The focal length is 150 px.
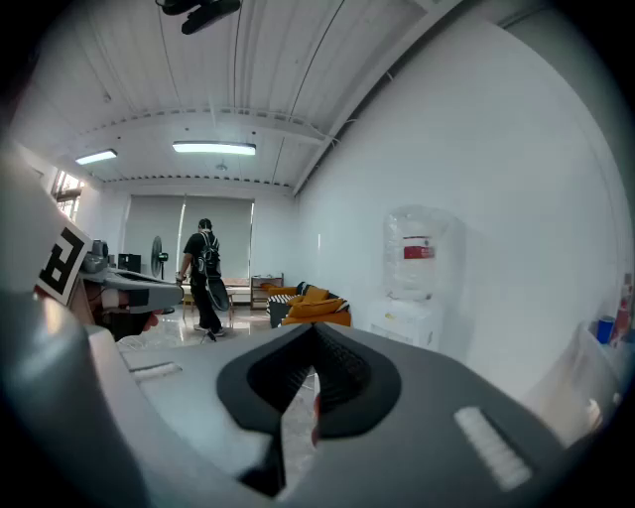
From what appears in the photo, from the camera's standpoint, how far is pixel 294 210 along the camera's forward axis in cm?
360.8

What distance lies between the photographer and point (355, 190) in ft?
5.033

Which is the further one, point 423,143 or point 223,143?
point 223,143

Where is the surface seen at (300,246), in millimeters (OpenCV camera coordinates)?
(-303, -89, 3241)

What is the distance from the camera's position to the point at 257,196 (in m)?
3.363

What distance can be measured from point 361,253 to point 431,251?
0.798 meters

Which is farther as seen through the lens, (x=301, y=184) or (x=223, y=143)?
(x=301, y=184)

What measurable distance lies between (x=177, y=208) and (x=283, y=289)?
3.245m

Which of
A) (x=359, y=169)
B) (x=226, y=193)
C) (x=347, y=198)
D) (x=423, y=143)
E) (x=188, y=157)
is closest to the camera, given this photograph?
(x=423, y=143)

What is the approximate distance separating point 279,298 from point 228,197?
2643mm

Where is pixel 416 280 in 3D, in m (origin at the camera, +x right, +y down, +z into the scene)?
(0.499, 0.145, 0.643)

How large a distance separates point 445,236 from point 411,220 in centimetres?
26.5

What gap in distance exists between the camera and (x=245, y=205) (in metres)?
3.359

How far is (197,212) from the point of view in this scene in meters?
3.014

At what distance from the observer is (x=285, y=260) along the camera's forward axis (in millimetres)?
3441

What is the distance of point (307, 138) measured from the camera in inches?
72.08

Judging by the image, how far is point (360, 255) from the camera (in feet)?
4.715
